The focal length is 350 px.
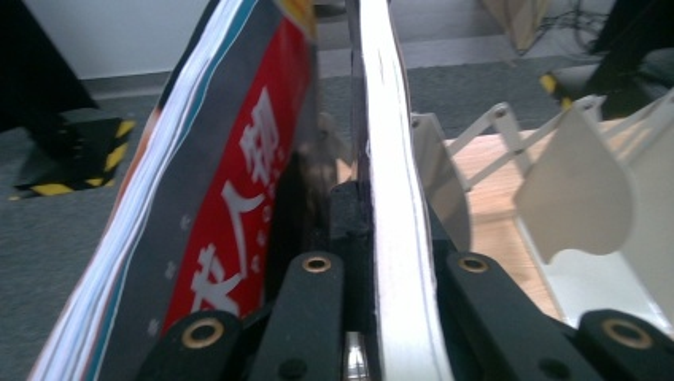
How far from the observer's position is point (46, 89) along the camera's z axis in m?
1.203

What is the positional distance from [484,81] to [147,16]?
4.454 feet

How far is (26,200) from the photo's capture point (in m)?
1.270

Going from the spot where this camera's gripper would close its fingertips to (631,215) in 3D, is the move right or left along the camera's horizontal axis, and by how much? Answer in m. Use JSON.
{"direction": "right", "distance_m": 0.177}

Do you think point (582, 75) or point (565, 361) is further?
point (582, 75)

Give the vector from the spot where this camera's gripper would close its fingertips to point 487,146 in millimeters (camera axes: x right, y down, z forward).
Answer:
(177, -62, 317)

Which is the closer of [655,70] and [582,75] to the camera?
[655,70]

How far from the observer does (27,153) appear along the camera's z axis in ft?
4.555

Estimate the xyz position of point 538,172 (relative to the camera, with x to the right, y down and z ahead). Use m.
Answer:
(0.181, -0.017, 0.310)

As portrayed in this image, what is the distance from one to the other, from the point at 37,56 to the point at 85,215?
53.9cm

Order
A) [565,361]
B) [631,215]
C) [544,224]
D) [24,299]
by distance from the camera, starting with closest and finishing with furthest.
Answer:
[565,361]
[631,215]
[544,224]
[24,299]

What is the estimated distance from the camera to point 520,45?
5.113ft

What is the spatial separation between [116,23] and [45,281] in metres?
0.951

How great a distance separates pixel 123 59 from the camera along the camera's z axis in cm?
142.2

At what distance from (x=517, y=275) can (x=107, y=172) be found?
4.737ft

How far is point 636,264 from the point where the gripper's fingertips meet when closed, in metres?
0.349

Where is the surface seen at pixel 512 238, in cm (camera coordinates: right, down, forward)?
(18.1, 5.0, 35.6)

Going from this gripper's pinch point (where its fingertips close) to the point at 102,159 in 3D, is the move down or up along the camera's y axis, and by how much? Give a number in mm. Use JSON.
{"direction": "up", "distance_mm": 128}

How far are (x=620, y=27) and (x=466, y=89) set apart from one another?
54.9 centimetres

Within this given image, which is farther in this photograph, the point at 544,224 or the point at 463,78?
the point at 463,78

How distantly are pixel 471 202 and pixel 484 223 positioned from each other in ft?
0.090

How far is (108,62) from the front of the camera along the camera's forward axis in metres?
1.431

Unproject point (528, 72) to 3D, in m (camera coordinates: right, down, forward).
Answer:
(0.824, -0.512, 1.480)

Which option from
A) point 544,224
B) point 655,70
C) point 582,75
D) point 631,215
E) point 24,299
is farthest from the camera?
point 582,75

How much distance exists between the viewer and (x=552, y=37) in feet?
5.280

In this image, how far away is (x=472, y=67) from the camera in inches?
59.54

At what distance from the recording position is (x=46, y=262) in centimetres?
111.9
